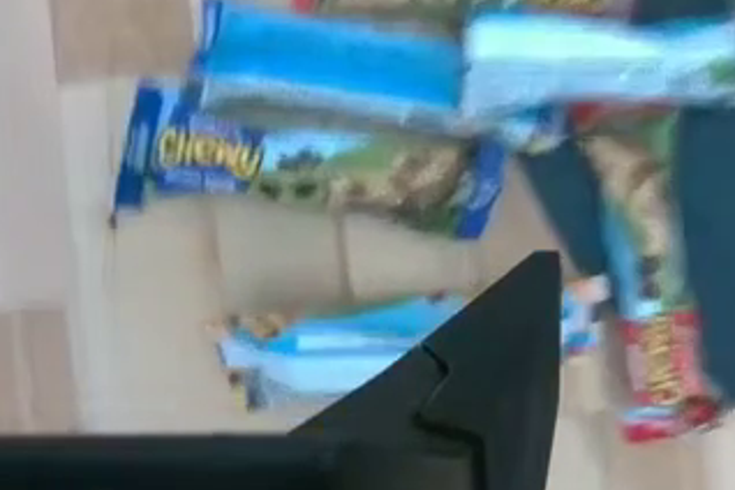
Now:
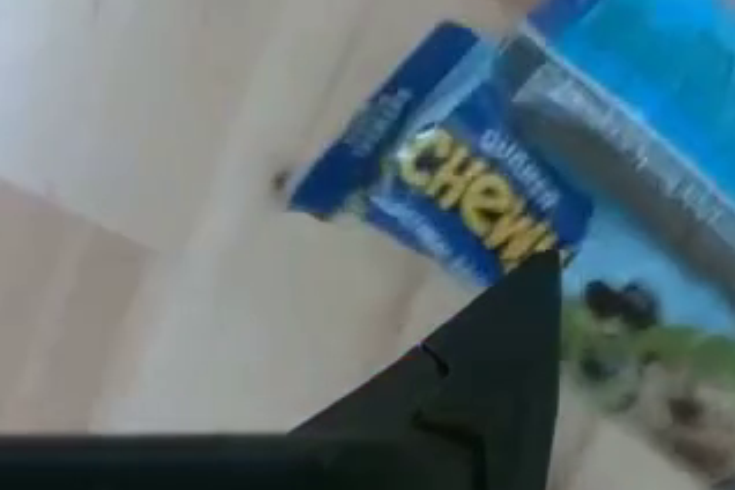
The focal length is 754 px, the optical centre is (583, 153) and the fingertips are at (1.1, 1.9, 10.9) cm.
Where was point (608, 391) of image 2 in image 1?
[315, 198]
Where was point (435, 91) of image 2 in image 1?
[159, 120]
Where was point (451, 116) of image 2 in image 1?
[170, 123]
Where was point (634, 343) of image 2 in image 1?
[314, 173]
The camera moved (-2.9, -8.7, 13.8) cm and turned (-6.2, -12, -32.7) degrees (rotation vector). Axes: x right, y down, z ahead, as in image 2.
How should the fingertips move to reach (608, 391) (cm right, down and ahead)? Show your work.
Same point in image 1: (315, 198)
Lens distortion: small
Without the rotation = (315, 198) rotated by (6.2, 12, 32.7) degrees = (513, 17)
Disparity in y = 17 - 391 = -374 px
Pixels from centre = 17 - 153 = -136 px
Depth = (focal length * move down - pixels from centre * move ahead) / disparity = (754 * (-8.7) - (-136) * 13.8) / (-374) = (-6559.8 - (-1876.8)) / (-374) = -4683 / (-374) = 12.5 cm
Right of the camera = (x - centre x) * depth / focal length = (608 - 583) * 12.5 / 754 = 0.4 cm
Down from the camera = (y - centre y) * depth / focal length = (391 - 153) * 12.5 / 754 = 3.9 cm
Offset = (right, down, depth) - fingertips = (0.4, 3.9, 12.5) - (1.1, 1.9, 10.9) = (-0.7, 2.0, 1.6) cm
Would the fingertips close on that exact spot? no
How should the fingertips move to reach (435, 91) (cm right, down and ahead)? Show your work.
Same point in image 1: (159, 120)
Lens distortion: small
Without the rotation = (159, 120) rotated by (6.2, 12, 32.7) degrees = (432, -123)
Disparity in y = -123 - 91 = -214 px
Pixels from centre = -123 - 153 = -276 px
Depth = (focal length * move down - pixels from centre * move ahead) / disparity = (754 * (-8.7) - (-276) * 13.8) / (-214) = (-6559.8 - (-3808.8)) / (-214) = -2751 / (-214) = 12.9 cm
Right of the camera = (x - centre x) * depth / focal length = (435 - 583) * 12.9 / 754 = -2.5 cm
Down from the camera = (y - centre y) * depth / focal length = (91 - 153) * 12.9 / 754 = -1.1 cm
Offset = (right, down, depth) - fingertips = (-2.5, -1.1, 12.9) - (1.1, 1.9, 10.9) = (-3.6, -3.0, 2.0) cm
Would the fingertips close on that exact spot? no
